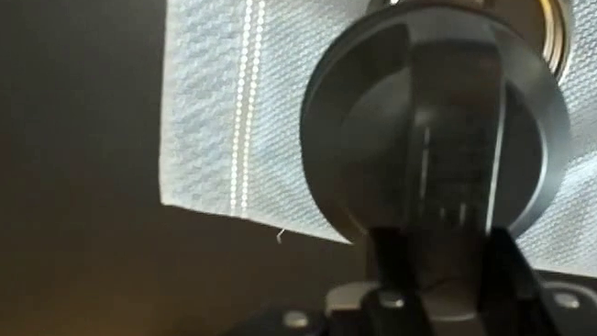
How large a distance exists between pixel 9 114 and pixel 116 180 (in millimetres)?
90

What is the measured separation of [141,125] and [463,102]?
0.391 metres

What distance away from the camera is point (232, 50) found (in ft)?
1.570

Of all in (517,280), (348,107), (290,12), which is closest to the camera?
(517,280)

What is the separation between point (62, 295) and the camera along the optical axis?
565 mm

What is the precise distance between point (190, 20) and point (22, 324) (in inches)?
11.97

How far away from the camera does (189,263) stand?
0.543m

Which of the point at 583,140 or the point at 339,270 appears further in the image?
the point at 339,270

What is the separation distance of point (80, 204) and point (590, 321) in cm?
47.1

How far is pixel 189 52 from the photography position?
483 millimetres

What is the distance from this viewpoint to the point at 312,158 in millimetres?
178

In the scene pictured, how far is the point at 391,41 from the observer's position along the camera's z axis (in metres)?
0.163

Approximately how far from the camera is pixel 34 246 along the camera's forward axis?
1.807 ft

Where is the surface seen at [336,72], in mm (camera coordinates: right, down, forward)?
(10, -24, 171)

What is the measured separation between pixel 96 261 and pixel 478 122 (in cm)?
46.1

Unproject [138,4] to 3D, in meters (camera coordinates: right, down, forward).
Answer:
(-0.110, -0.112, 0.476)

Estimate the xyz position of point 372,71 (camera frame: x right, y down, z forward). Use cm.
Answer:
(1.8, -2.3, 16.4)

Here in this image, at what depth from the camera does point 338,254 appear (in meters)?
0.528

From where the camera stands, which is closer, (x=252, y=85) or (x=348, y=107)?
(x=348, y=107)

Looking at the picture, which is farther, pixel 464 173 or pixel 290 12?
pixel 290 12

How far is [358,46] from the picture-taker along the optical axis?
0.554 feet

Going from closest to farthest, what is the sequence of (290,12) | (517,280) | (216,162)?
1. (517,280)
2. (290,12)
3. (216,162)

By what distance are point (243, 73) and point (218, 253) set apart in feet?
0.485
